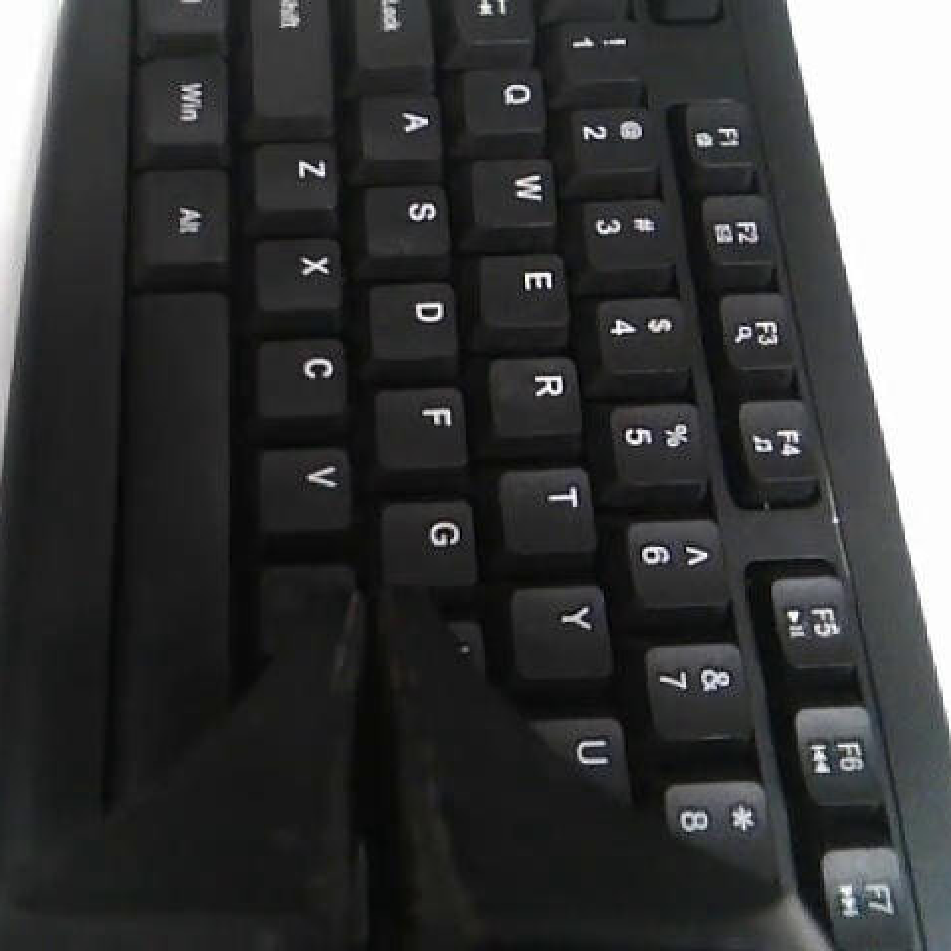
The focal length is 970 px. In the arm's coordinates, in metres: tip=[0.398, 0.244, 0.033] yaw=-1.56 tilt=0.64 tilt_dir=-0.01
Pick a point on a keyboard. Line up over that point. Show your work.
Keyboard: pixel (448, 298)
Going straight down, the gripper lands at: (361, 710)
Error right in the image ~ 0.014 m
Error up in the image ~ 0.067 m
Image right, in the arm's axes = (cos(yaw), sin(yaw)) = (cos(-1.56), sin(-1.56)) = (0.011, -1.000)
Image up, in the arm's axes = (-sin(yaw), cos(yaw)) = (1.000, 0.011)
Move = error right * image right + error up * image up = 0.014 * (0.011, -1.000) + 0.067 * (1.000, 0.011) = (0.067, -0.013) m
Target = tip + move = (0.398, 0.244) + (0.067, -0.013) = (0.465, 0.231) m
Length of the move = sqrt(0.067**2 + (-0.013)**2) = 0.068 m
Lined up already (within 0.02 m)? 0.068 >= 0.02, so no
